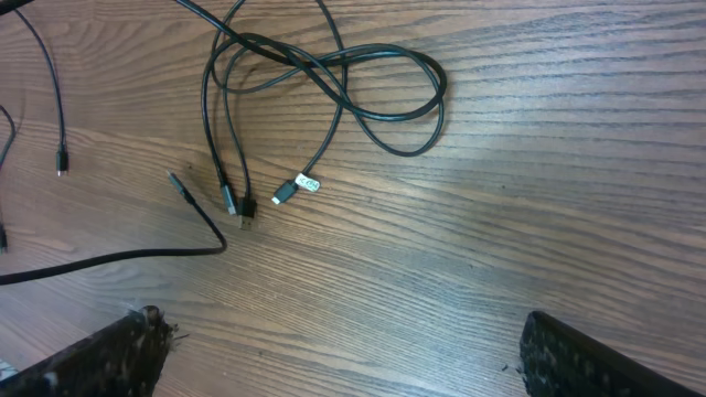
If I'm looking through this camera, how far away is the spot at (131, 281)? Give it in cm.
about 43.9 centimetres

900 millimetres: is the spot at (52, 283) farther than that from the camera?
no

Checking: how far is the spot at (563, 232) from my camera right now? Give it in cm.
about 23.6 centimetres

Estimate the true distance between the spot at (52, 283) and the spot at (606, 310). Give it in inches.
about 26.4 inches

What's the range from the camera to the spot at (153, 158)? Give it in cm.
about 39.2 centimetres

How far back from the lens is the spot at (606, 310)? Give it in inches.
about 9.1 inches

